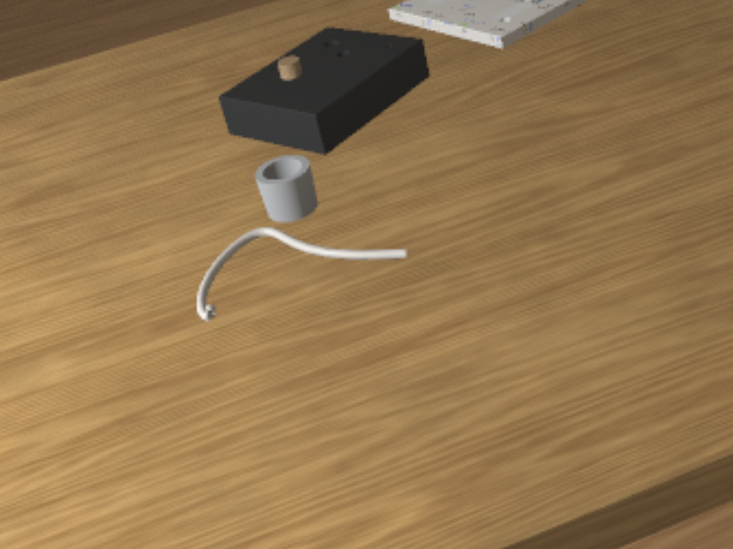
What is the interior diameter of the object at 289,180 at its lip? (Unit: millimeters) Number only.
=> 24
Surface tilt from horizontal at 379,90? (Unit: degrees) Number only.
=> 90
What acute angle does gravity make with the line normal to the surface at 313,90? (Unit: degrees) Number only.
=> 0
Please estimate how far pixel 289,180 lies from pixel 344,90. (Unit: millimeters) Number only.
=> 109
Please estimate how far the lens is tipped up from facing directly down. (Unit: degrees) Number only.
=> 56
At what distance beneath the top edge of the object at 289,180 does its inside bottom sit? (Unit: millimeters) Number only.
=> 24
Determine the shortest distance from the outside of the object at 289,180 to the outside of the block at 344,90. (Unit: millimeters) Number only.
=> 47
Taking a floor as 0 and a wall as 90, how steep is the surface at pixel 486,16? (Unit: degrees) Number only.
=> 0
